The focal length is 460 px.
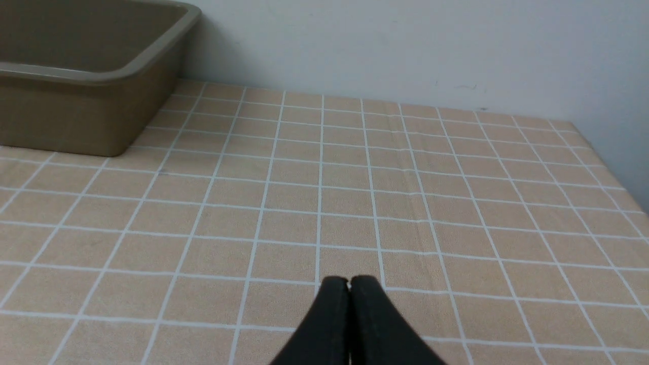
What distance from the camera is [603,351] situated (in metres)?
0.30

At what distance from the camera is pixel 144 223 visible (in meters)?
0.35

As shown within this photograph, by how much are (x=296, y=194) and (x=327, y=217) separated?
4.0 cm

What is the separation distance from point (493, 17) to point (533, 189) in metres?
0.21

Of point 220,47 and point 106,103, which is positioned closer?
point 106,103

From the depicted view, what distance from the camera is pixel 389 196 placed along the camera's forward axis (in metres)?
0.41

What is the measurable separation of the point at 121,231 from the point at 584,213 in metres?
0.40

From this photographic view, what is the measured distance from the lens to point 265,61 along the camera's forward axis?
0.56 metres

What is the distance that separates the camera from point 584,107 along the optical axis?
0.58 m

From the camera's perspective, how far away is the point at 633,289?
0.35 meters

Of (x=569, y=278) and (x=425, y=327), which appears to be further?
(x=569, y=278)

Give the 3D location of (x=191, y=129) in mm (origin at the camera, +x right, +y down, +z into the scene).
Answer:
(-146, -64, 474)

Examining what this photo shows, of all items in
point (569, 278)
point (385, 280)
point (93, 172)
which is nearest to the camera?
point (385, 280)

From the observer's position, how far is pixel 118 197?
0.37 m

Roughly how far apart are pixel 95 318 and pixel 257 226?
129mm

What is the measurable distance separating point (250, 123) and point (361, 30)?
0.561 feet

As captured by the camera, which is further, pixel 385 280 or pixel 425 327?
pixel 385 280

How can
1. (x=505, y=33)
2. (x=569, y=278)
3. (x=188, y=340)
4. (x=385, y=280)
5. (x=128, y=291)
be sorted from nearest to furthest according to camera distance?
(x=188, y=340) < (x=128, y=291) < (x=385, y=280) < (x=569, y=278) < (x=505, y=33)

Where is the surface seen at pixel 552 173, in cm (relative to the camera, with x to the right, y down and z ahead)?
(22.7, -1.8, 48.0)

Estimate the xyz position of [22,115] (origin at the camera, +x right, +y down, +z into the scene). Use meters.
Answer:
(-0.257, -0.062, 0.381)

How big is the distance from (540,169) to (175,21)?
0.43 meters

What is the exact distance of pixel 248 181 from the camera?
0.41 m

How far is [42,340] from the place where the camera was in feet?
0.86
